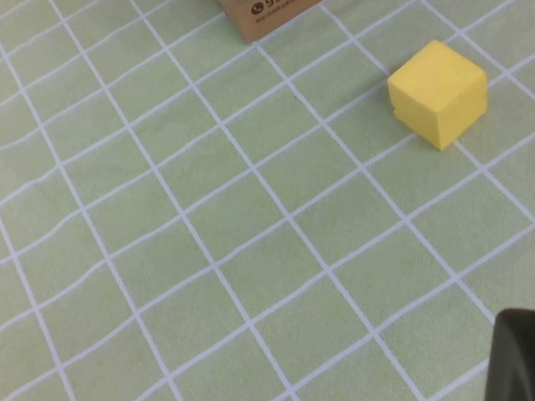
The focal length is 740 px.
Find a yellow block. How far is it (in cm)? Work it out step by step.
Position in the image: (438, 92)
Opposite edges: (407, 61), (471, 125)
Size in the image = sqrt((471 - 407)^2 + (125 - 61)^2) = 91 px
Real size ≈ 4.9 cm
Distance = focal length * real size / size in the image = 740 * 4.9 / 91 = 39.8 cm
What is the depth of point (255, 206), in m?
0.41
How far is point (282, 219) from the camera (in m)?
0.41
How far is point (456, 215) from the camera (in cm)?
38.1
